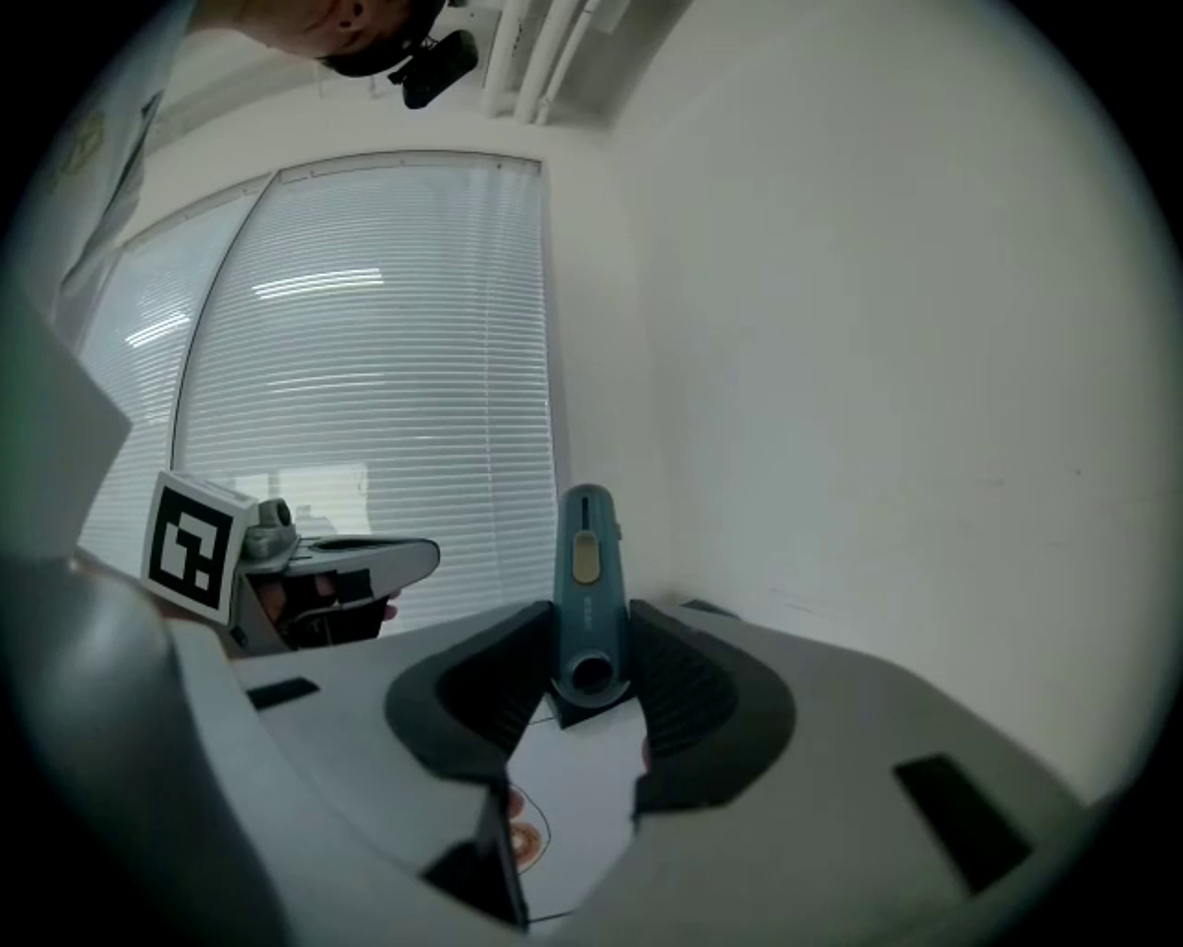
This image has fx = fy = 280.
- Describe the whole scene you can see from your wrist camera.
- The fisheye view shows a plain room with pale walls, white pipes near the ceiling and windows covered by blinds. Your grey and black gripper fills the bottom of the view, and another gripper-like device with a black and white square marker is on the left. Part of a person is visible at the top left.
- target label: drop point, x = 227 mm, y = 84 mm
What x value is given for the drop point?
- The x value given for the drop point is 227 mm.
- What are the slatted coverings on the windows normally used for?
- Blocking light and giving privacy
- Before I do anything, I need to know how wide the teal utility knife at (588,592) is. A rough figure will do.
- 3 centimetres
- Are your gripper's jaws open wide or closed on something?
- Closed on an object
